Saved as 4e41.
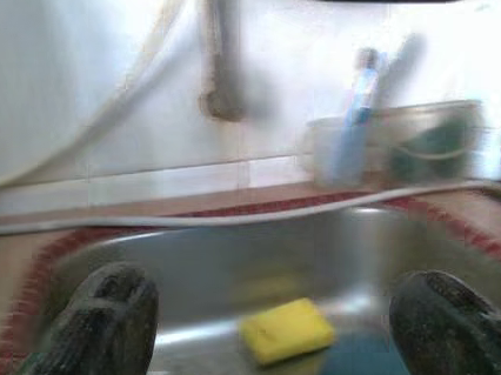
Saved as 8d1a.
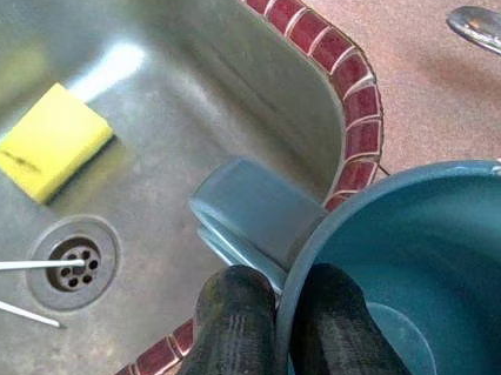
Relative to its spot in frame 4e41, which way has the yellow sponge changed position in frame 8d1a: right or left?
left
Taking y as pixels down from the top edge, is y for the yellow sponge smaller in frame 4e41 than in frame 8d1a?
no
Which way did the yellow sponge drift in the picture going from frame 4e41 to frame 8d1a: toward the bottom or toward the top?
toward the top
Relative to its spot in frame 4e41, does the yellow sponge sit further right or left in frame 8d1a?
left
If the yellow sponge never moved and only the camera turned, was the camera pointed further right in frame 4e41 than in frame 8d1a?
no
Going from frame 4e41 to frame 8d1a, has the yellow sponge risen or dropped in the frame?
risen
